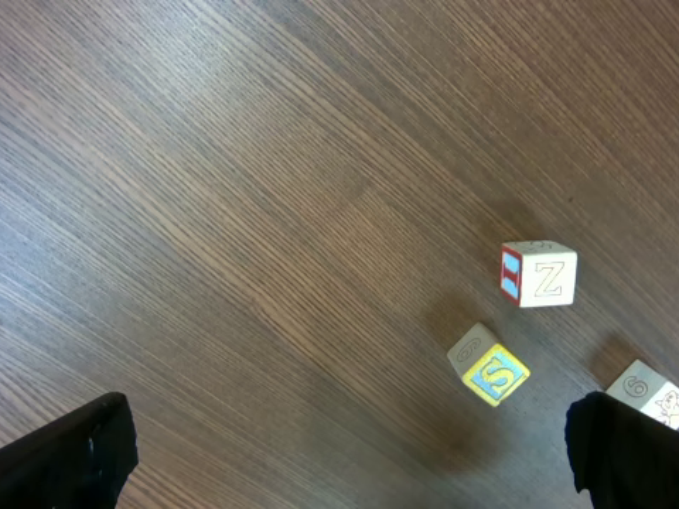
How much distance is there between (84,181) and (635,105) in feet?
1.003

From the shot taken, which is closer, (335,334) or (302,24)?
(302,24)

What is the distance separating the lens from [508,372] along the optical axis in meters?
0.251

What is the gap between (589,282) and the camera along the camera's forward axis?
0.898ft

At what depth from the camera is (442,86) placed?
244mm

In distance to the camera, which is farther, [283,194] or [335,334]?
[335,334]

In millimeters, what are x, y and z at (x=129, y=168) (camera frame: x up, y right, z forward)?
(45, -111, 247)

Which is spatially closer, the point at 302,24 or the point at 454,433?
the point at 302,24

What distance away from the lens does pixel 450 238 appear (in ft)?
0.864

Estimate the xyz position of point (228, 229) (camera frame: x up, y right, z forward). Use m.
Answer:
(0.014, -0.061, 0.257)

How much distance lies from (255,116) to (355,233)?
8.3 cm

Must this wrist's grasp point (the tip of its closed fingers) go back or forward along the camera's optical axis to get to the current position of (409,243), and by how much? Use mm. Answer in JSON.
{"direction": "forward", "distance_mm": 168}

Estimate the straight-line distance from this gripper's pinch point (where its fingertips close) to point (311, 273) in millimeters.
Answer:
172

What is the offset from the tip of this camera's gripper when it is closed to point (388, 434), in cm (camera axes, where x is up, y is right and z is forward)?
(-8.1, 2.8, 19.6)

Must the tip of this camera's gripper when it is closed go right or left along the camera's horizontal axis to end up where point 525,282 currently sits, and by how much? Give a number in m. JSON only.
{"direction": "right", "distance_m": 0.096}

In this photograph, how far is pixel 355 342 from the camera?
27.6 cm

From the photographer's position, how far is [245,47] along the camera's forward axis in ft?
0.774

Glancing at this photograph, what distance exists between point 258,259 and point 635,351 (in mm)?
246

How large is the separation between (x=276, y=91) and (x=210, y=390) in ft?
0.581

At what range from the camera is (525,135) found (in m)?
0.252

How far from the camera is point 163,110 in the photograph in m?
0.241

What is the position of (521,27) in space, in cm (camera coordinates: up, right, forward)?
(12.1, 9.7, 23.9)

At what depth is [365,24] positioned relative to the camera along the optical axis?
9.27 inches

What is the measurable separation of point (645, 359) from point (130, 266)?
0.322m

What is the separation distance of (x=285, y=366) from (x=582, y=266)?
0.622ft
